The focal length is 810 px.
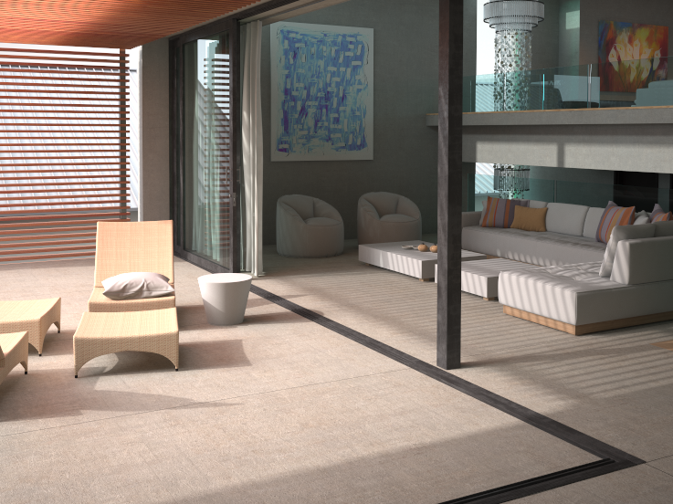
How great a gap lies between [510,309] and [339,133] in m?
5.62

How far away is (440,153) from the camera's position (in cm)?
561

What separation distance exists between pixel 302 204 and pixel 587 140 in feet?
12.8

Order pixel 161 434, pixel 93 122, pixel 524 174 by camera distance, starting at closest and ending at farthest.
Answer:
pixel 161 434, pixel 524 174, pixel 93 122

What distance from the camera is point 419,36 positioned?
500 inches

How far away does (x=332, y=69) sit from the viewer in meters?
12.0

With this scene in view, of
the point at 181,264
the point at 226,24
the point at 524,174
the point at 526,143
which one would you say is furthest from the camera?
the point at 524,174

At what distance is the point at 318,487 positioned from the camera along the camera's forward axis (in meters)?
3.98

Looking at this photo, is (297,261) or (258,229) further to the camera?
(297,261)

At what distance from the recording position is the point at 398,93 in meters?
12.7

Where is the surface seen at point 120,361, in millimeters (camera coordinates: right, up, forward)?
(-1581, -787, 6093)

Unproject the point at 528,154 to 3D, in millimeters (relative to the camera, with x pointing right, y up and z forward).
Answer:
(2714, 1370, 11261)

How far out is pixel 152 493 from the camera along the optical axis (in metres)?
3.93

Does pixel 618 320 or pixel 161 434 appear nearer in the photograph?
pixel 161 434

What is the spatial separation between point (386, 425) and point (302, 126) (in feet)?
25.5

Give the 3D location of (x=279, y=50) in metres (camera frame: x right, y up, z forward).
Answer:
(-0.83, 2.94, 11.60)

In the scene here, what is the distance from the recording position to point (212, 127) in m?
9.52

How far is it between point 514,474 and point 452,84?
263 centimetres

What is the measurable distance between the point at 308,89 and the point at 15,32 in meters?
4.33

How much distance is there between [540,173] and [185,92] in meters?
6.29

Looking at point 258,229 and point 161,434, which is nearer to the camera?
point 161,434

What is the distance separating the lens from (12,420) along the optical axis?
4.90 m

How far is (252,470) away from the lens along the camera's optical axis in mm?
4172
